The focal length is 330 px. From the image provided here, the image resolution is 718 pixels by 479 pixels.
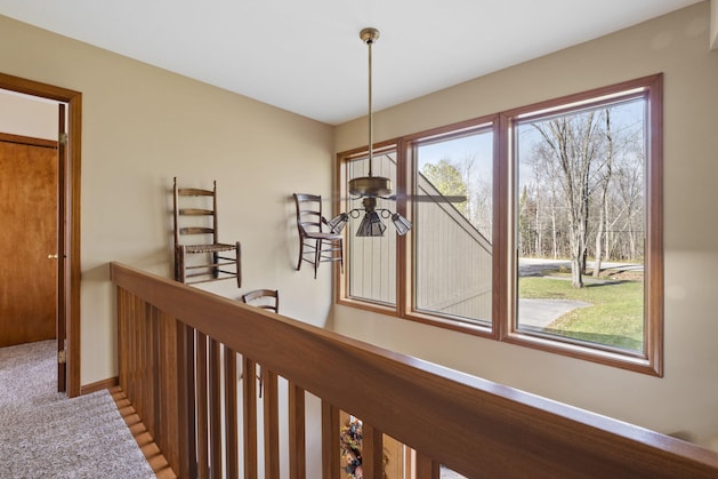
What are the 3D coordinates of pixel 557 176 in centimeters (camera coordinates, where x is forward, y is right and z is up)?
(262, 156, 49)

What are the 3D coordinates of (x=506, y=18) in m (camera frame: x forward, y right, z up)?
(2.10, 0.93, 1.39)

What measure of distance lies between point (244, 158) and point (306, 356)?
9.18ft

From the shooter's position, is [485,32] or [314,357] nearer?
[314,357]

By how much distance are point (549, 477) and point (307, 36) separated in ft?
8.47

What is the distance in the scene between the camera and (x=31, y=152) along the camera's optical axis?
3380 mm

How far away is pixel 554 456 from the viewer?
488 millimetres

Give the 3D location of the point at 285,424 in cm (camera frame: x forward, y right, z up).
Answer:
(326, -72, -182)

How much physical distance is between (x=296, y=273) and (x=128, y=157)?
74.7 inches

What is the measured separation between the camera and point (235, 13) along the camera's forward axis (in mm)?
2039

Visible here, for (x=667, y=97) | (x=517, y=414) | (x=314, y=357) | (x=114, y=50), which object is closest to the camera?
(x=517, y=414)

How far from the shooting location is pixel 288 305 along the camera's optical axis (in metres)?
3.66

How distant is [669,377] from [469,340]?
1.28 m

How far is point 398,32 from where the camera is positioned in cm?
223

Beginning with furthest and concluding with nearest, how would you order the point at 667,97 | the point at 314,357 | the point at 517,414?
the point at 667,97 > the point at 314,357 > the point at 517,414

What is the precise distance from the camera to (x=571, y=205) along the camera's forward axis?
257 centimetres

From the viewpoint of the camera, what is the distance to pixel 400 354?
2.38 feet

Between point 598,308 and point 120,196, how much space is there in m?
3.66

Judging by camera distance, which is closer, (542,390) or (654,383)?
(654,383)

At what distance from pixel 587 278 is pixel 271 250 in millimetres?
2832

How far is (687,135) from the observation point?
6.57 feet

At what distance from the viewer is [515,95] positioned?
2.68 m

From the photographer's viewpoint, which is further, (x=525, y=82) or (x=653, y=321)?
(x=525, y=82)
